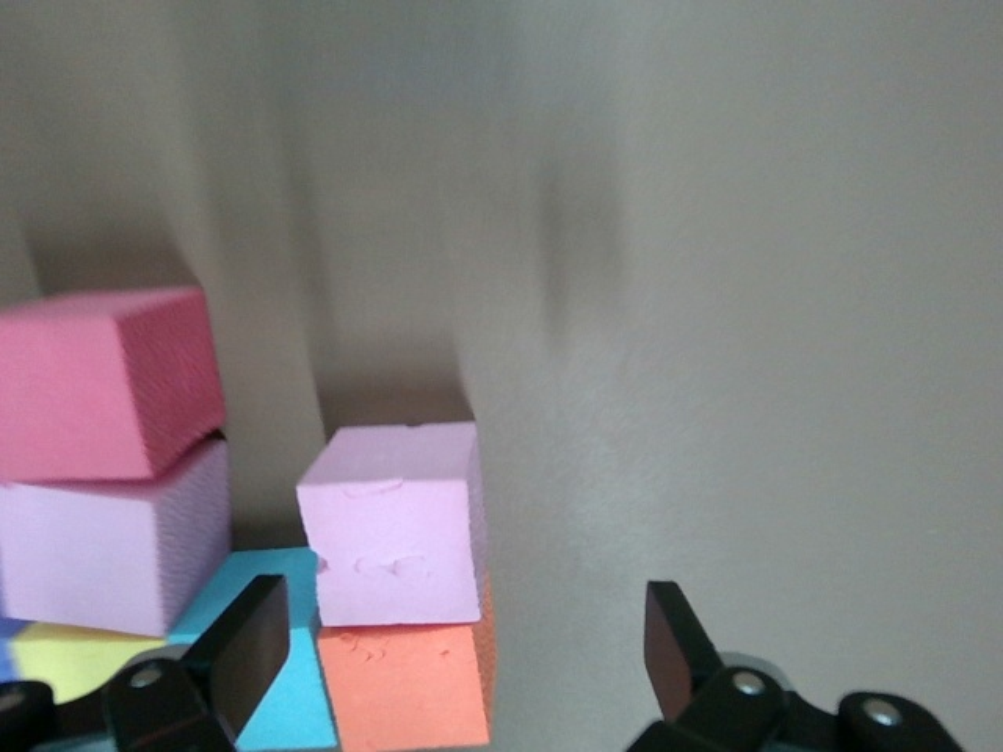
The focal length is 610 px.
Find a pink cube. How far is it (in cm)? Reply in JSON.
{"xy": [392, 508], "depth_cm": 21.2}
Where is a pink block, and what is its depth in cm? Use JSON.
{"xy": [110, 375], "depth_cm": 20.3}
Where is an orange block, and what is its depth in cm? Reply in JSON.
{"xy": [409, 685], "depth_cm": 23.2}
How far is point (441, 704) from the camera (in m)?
0.23
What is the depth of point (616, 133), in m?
0.23
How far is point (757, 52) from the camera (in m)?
0.22
